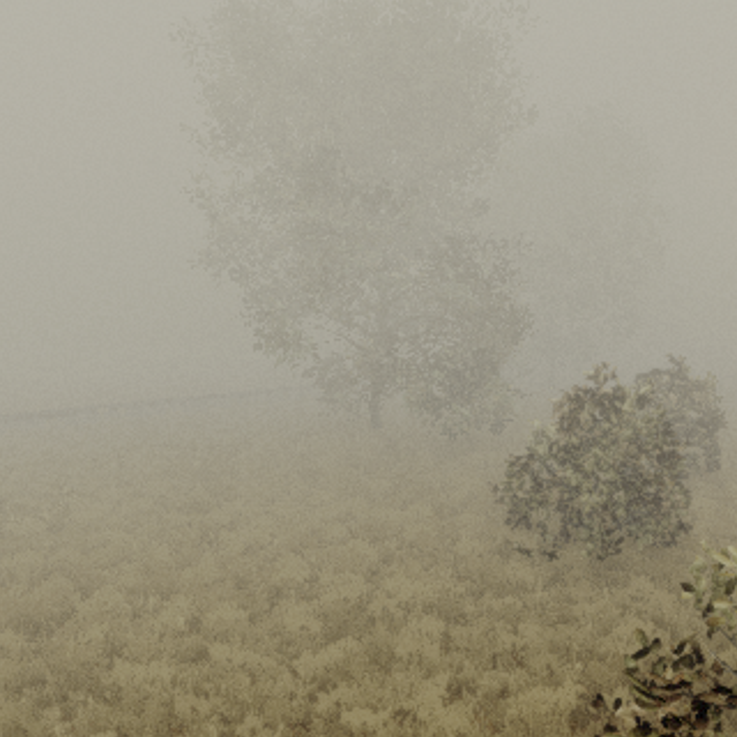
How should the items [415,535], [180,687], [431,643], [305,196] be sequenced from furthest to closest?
[305,196] → [415,535] → [431,643] → [180,687]

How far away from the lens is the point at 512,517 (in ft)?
48.3

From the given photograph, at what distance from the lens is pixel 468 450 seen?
84.9ft

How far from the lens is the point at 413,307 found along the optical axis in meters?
33.6

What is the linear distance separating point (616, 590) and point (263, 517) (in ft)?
26.8

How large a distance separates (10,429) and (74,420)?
3859 mm

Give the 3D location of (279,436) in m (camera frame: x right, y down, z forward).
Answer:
(-3.28, 2.74, 30.37)

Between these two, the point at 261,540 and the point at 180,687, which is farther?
the point at 261,540

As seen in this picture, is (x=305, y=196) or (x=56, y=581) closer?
(x=56, y=581)

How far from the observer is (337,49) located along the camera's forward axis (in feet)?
87.5

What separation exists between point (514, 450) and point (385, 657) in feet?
58.7

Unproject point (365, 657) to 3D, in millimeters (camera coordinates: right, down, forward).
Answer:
(19, 3717, 9516)

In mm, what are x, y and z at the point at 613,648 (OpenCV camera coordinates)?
(3272, 3715, 9278)

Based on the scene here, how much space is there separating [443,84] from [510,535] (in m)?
18.0

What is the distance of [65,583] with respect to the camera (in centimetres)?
1303

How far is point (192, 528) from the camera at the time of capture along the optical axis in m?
16.7

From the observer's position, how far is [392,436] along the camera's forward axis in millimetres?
29022

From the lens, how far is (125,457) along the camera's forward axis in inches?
1010

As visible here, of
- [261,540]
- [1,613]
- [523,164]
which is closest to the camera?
[1,613]

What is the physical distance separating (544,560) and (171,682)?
275 inches

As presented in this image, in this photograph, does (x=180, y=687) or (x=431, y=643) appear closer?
(x=180, y=687)
